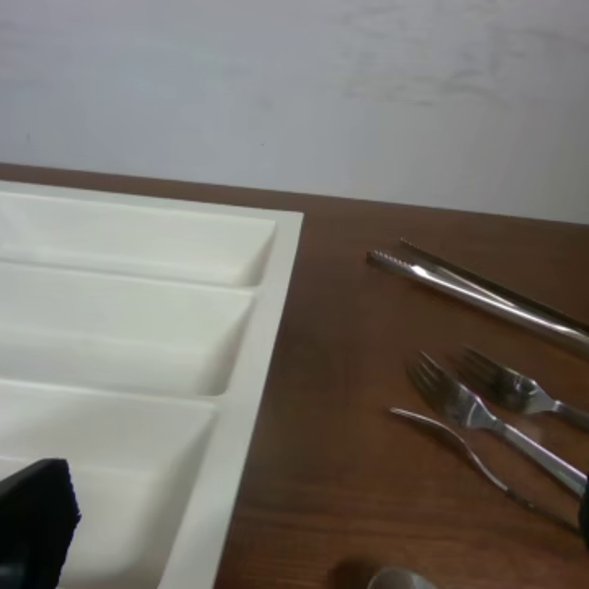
### Relative to the hand, does the thin metal utensil at pixel column 434, row 426 fall on the left or right? Tell me briefly.
Right, no doubt.

### To grab the slim steel utensil at pixel column 445, row 277, do I steer left or right? Tell me briefly.
right

### left or right of the jaws: the fork at pixel column 514, row 390
Tell me briefly.
From what I can see, right.

